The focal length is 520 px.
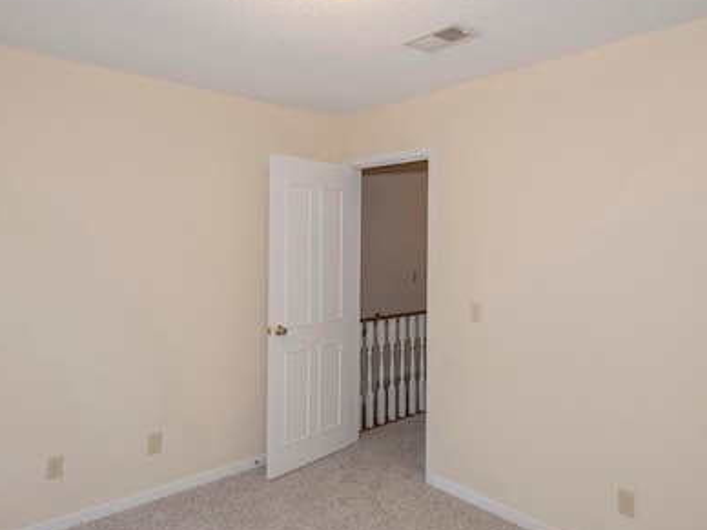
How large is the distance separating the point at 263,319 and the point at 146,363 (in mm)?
822

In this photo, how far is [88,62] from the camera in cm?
267

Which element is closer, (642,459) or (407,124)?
(642,459)

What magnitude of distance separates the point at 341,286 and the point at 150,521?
183 centimetres

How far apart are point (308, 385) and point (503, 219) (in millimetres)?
1692

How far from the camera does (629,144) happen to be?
2.38m

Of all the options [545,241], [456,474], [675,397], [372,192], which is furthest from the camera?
[372,192]

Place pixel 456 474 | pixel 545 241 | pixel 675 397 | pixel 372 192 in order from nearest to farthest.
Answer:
pixel 675 397
pixel 545 241
pixel 456 474
pixel 372 192

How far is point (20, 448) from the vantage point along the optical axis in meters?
2.59

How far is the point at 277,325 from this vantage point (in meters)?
3.35

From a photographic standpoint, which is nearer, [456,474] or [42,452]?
[42,452]

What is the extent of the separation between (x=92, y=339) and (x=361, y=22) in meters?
2.12

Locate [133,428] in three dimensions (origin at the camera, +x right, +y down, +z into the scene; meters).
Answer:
(-1.25, 0.92, 2.98)

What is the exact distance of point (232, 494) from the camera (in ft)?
10.3

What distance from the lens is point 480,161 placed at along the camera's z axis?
118 inches

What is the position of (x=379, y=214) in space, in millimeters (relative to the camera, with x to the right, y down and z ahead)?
(275, -549, 5549)

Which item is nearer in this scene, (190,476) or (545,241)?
(545,241)

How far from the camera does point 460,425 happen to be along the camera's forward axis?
3160 mm

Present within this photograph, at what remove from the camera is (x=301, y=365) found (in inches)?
138

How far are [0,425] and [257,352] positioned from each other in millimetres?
1476

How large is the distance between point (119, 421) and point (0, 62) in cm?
194

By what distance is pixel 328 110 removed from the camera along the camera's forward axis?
366cm

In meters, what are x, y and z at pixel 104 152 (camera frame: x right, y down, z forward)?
(-1.35, -0.61, 2.79)
